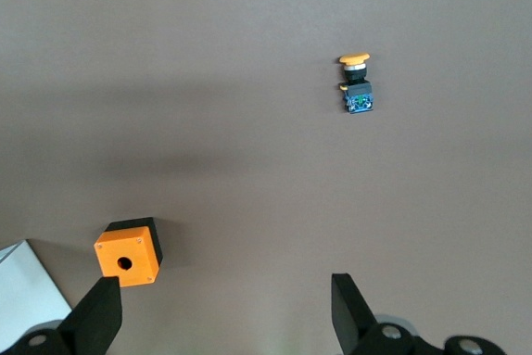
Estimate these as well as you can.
Question: After going 30 inches forward, am I still short of the yellow-orange cap near 355,58? (Y/N)
Answer: N

Question: pointing at the yellow-orange cap near 355,58: required horizontal and vertical move
In inches, please. Round it. Use a full sentence.
Answer: Getting the TCP in line with the yellow-orange cap near 355,58 takes 6 inches to the right and 6 inches up.

